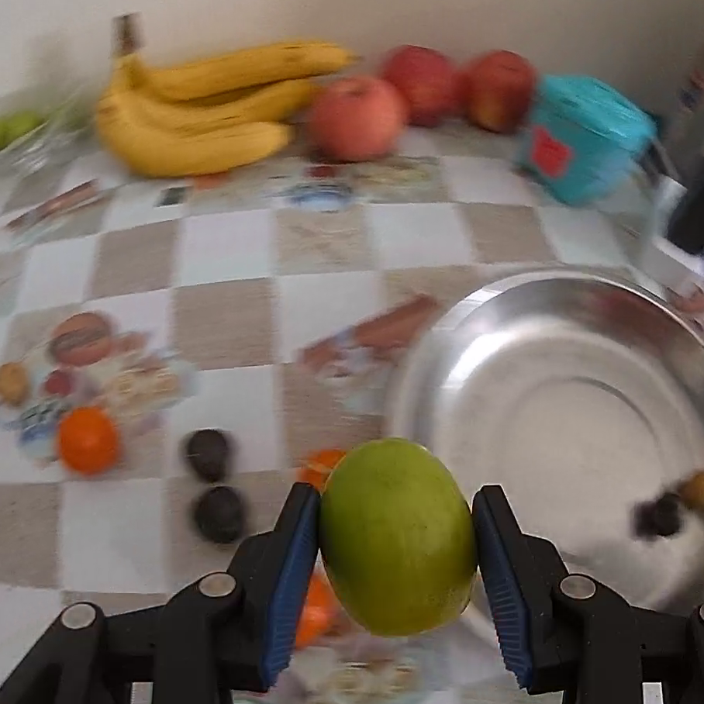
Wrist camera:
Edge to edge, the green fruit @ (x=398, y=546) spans 0.035 m.
